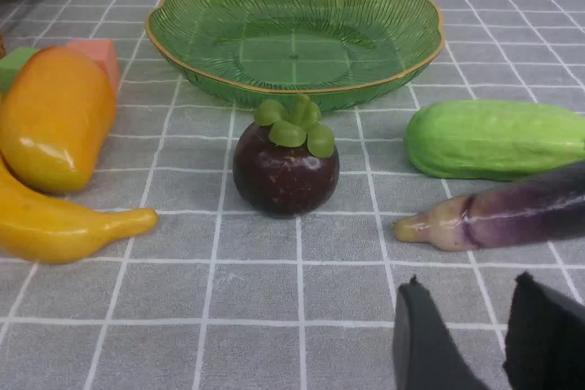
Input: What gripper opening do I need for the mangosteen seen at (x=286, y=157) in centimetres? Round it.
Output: 6 cm.
